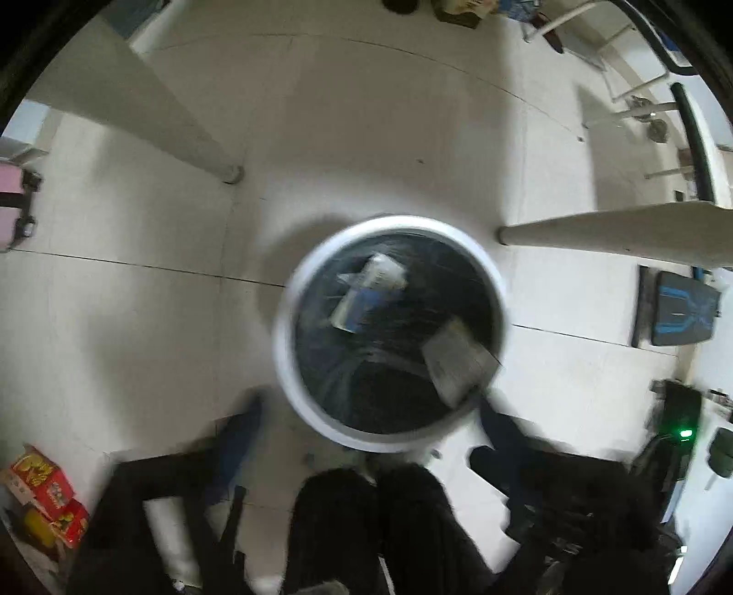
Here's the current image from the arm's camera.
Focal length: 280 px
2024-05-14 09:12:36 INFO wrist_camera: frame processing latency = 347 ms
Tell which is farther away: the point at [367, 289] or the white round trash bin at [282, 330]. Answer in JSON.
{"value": "point at [367, 289]"}
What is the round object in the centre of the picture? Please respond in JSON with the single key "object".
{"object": "trash bin"}
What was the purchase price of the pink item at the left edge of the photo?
The photo does not show the purchase price of the pink item, so it cannot be determined.
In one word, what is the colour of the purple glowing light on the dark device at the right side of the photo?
Green
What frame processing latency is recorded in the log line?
The recorded frame processing latency is 347 ms.
